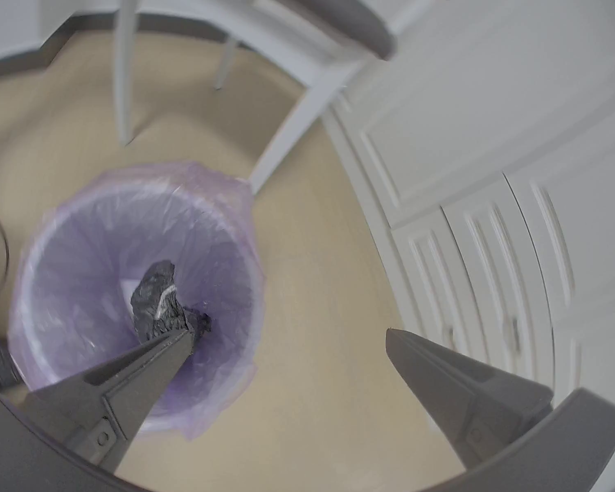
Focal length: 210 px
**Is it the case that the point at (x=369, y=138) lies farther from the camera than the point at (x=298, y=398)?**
Yes

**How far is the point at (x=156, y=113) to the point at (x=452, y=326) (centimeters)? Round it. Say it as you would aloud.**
One hundred two centimetres

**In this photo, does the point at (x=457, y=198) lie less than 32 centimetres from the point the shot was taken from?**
No

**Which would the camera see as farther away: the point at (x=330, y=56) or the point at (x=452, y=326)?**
The point at (x=452, y=326)

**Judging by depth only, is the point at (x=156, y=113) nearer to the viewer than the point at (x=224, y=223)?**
No

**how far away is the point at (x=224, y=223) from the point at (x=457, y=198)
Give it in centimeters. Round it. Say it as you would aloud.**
Fifty-six centimetres

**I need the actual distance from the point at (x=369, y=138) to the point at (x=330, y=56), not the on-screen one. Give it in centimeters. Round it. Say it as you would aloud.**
Fifty-six centimetres

